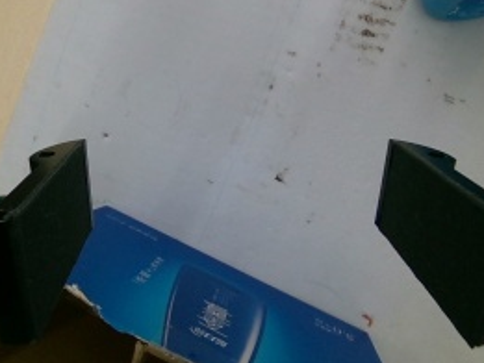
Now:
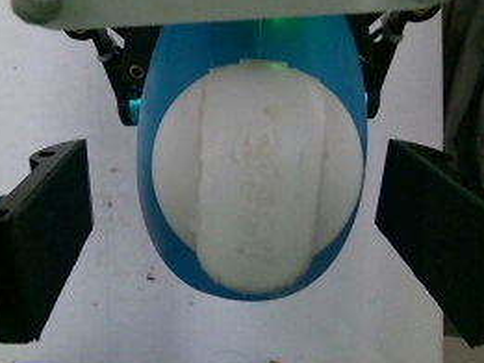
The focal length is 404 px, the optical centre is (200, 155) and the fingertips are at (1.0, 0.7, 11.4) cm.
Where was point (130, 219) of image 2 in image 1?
[286, 111]
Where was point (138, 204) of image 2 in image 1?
[299, 99]
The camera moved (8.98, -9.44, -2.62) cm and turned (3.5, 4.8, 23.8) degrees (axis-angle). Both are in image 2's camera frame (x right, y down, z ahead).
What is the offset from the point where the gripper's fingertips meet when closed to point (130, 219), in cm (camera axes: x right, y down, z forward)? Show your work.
Same point in image 1: (286, 111)
Lens distortion: small
Corrected for the turn = (286, 111) rotated by (-3.5, -4.8, -23.8) degrees = (232, 112)
Parallax in y = 112 - 219 = -107 px
Pixels from centre = 112 - 155 = -43 px
Depth = (focal length * move down - pixels from centre * move ahead) / parallax = (404 * (-9.44) - (-43) * (-2.62)) / (-107) = (-3813.76 - 112.66) / (-107) = -3926.42 / (-107) = 36.7 cm
Right of the camera = (x - centre x) * depth / focal length = (130 - 200) * 36.7 / 404 = -6.4 cm
Down from the camera = (y - centre y) * depth / focal length = (219 - 155) * 36.7 / 404 = 5.8 cm
From the fingertips = (right, down, depth) - fingertips = (-6.4, 5.8, 36.7) - (1.0, 0.7, 11.4) = (-7.4, 5.1, 25.3) cm
Between the fingers? no
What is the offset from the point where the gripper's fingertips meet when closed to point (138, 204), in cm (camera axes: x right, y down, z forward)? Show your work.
Same point in image 1: (299, 99)
Lens distortion: small
Corrected for the turn = (299, 99) rotated by (-3.5, -4.8, -23.8) degrees = (239, 96)
Parallax in y = 96 - 204 = -108 px
Pixels from centre = 96 - 155 = -59 px
Depth = (focal length * move down - pixels from centre * move ahead) / parallax = (404 * (-9.44) - (-59) * (-2.62)) / (-108) = (-3813.76 - 154.58) / (-108) = -3968.34 / (-108) = 36.7 cm
Right of the camera = (x - centre x) * depth / focal length = (138 - 200) * 36.7 / 404 = -5.6 cm
Down from the camera = (y - centre y) * depth / focal length = (204 - 155) * 36.7 / 404 = 4.5 cm
From the fingertips = (right, down, depth) - fingertips = (-5.6, 4.5, 36.7) - (1.0, 0.7, 11.4) = (-6.6, 3.8, 25.3) cm
Between the fingers? no
